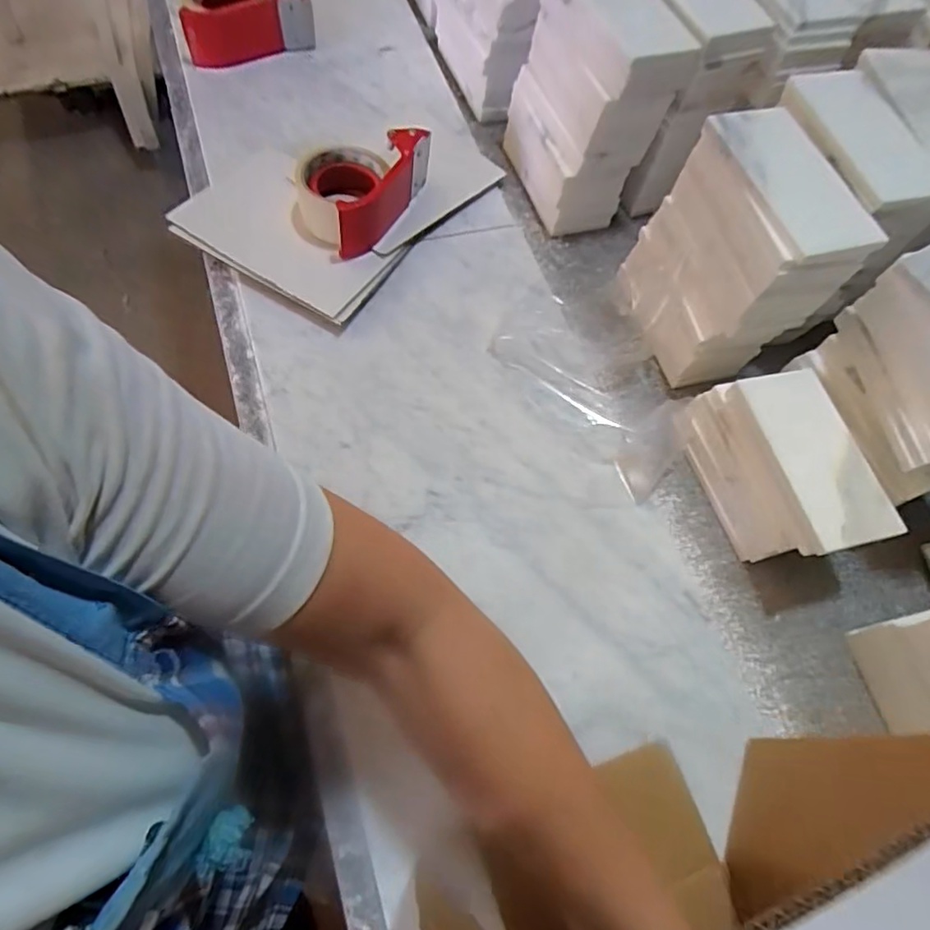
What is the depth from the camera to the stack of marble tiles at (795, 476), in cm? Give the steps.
Opposite edges: (739, 380), (827, 554)
Real size across the line of sight: about 16.5 cm
Size in the image = sqrt((827 - 739)^2 + (554 - 380)^2) = 195 px
Focal length: about 600 px
Depth = focal length * real size / size in the image = 600 * 16.5 / 195 = 50.8 cm
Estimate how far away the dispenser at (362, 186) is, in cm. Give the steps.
Opposite edges: (295, 183), (425, 183)
Real size across the line of sight: about 12.9 cm
Size in the image = 425 - 295 = 130 px
Depth = focal length * real size / size in the image = 600 * 12.9 / 130 = 59.5 cm
